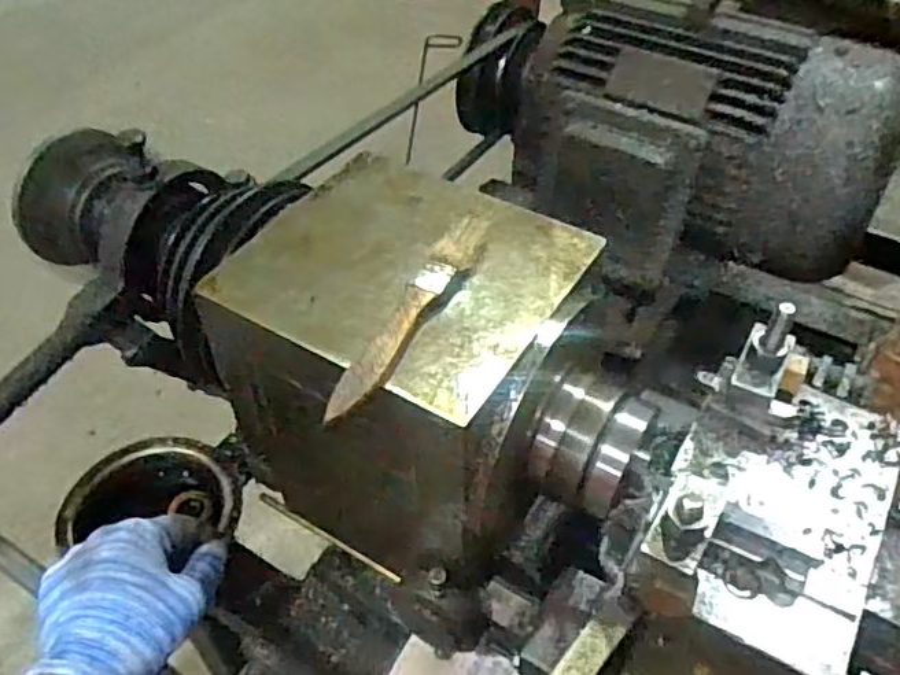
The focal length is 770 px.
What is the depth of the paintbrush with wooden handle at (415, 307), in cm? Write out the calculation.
Edges: (479, 217), (328, 423)
Real size ≈ 12.8 cm
Size in pixels = √((479 - 328)² + (423 - 217)²) = 255 px
Depth = focal length · real size / size in pixels = 770 · 12.8 / 255 = 38.7 cm
